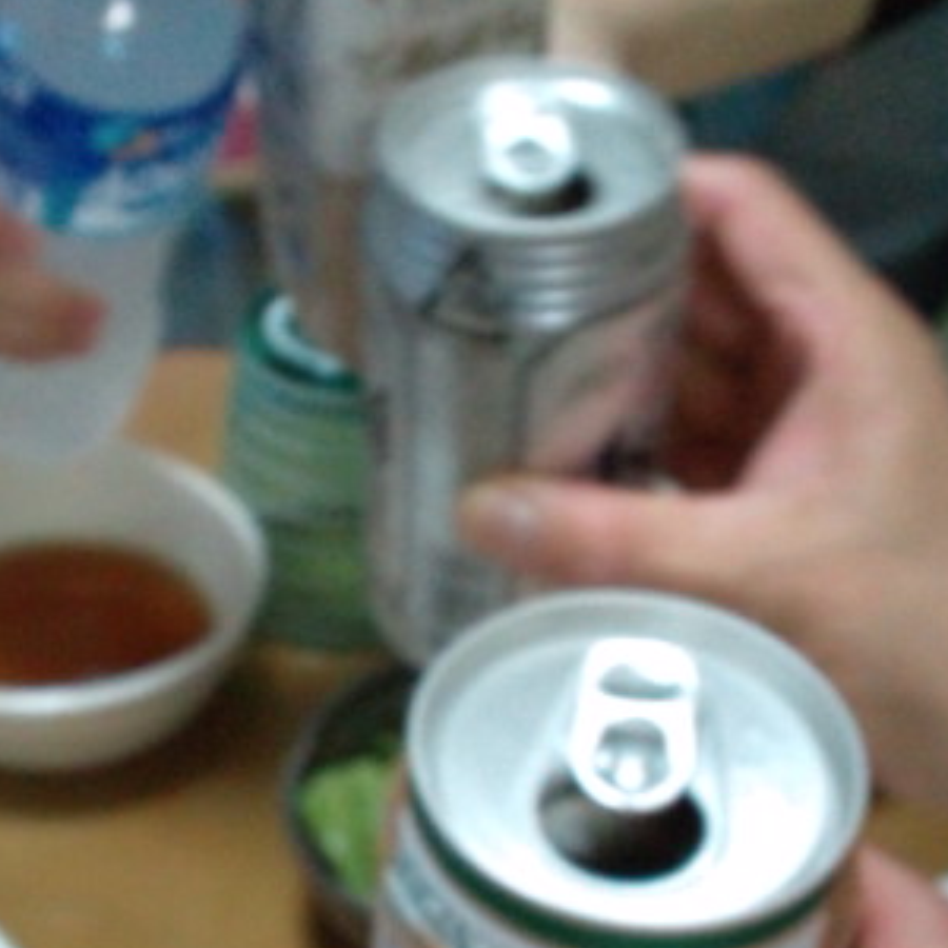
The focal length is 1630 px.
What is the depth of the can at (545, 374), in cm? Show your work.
Edge pixels: (424, 77), (420, 668)
Physical span ≈ 13.0 cm
Apparent span = √((424 − 420)² + (668 − 77)²) = 591 px
Distance = focal length × physical span / apparent span = 1630 × 13.0 / 591 = 35.9 cm
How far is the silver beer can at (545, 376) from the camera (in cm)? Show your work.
Edge pixels: (430, 75), (430, 661)
Physical span ≈ 12.8 cm
Apparent span = 661 − 75 = 586 px
Distance = focal length × physical span / apparent span = 1630 × 12.8 / 586 = 35.6 cm
